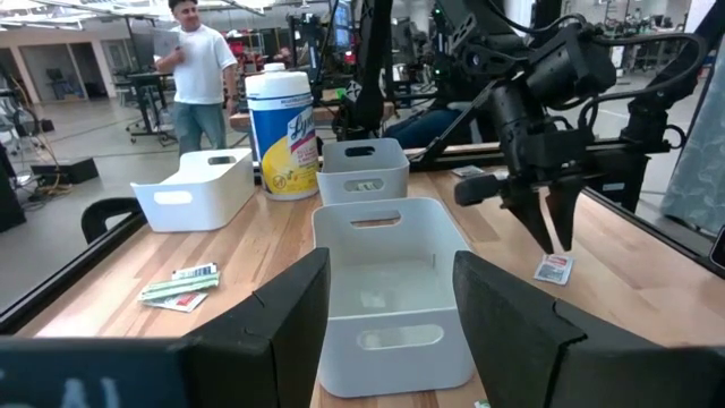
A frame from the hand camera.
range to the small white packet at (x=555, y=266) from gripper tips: 37.7 cm.
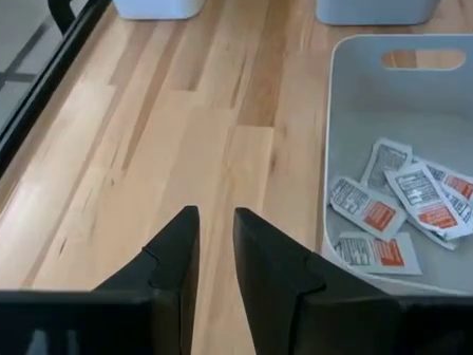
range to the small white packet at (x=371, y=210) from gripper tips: 20.3 cm.
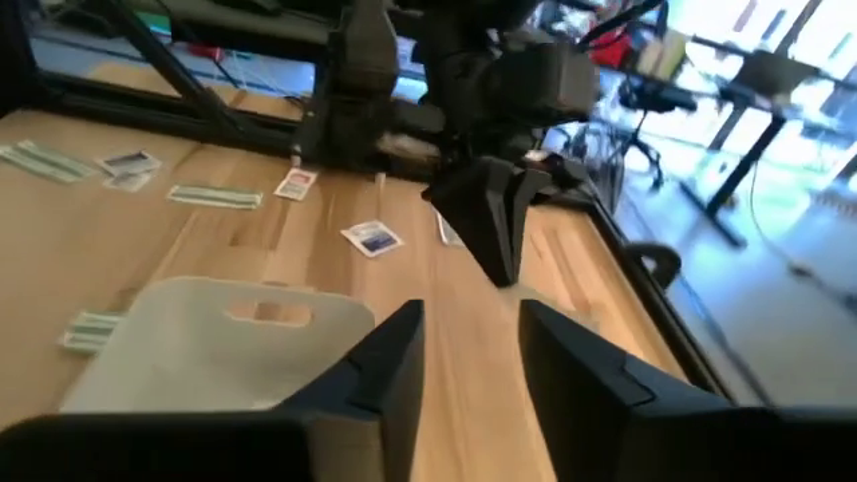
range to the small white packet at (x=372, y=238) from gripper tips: 36.8 cm.
